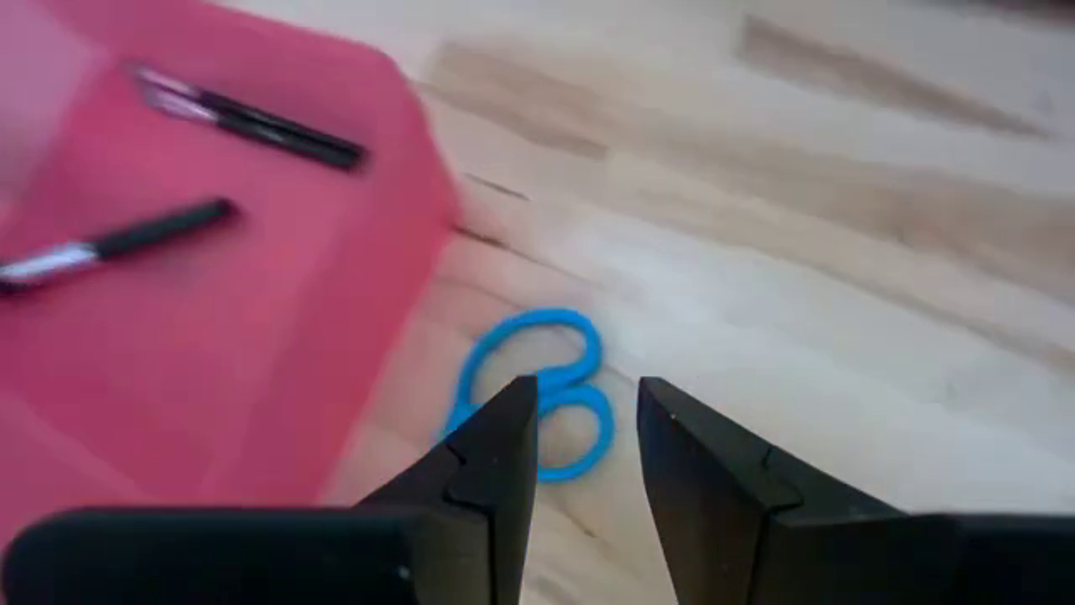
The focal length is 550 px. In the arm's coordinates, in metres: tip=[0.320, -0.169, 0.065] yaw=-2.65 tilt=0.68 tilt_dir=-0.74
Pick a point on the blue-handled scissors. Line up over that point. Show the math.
Blue-handled scissors: pixel (565, 389)
Spot straight below the gripper: (630, 421)
Error right in the image ~ -0.022 m
Error up in the image ~ 0.010 m
Image right, in the arm's axes = (cos(yaw), sin(yaw)) = (cos(-2.65), sin(-2.65)) = (-0.882, -0.472)
Image up, in the arm's axes = (-sin(yaw), cos(yaw)) = (0.472, -0.882)
Move = error right * image right + error up * image up = -0.022 * (-0.882, -0.472) + 0.010 * (0.472, -0.882) = (0.024, 0.002) m
Goal = tip + move = (0.320, -0.169) + (0.024, 0.002) = (0.344, -0.167) m
Length of the move = sqrt(0.024**2 + 0.002**2) = 0.024 m
Lined up before the move (within 0.02 m)? 0.024 >= 0.02, so no
